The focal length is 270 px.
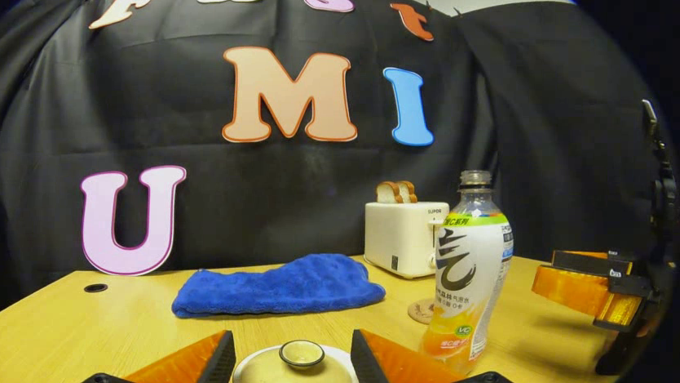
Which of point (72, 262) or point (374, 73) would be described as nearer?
point (72, 262)

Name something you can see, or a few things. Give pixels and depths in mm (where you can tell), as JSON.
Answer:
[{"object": "blue cloth", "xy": [280, 292], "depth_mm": 352}, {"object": "water bottle", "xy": [465, 272]}]

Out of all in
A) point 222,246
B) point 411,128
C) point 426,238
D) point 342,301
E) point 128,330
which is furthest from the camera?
point 411,128

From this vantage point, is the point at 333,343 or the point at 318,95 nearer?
the point at 333,343

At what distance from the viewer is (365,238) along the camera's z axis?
64.2cm

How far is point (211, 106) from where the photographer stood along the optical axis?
22.06 inches

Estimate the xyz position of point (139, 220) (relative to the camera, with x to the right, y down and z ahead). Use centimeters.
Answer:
(-47.0, 6.6, 48.3)

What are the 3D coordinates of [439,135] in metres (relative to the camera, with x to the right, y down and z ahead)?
(0.313, -0.200, 0.754)

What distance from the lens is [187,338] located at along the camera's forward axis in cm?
22.0

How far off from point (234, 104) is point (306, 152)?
0.755 feet

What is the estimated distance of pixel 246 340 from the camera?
0.774 ft

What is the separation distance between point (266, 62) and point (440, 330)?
71.4 centimetres

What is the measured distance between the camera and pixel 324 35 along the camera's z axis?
0.68 metres

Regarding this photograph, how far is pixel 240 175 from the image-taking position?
589 mm

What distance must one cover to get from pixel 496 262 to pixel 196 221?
59.1 cm

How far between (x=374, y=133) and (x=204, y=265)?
0.59m

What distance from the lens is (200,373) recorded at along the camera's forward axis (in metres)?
0.07

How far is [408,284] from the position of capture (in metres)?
0.44
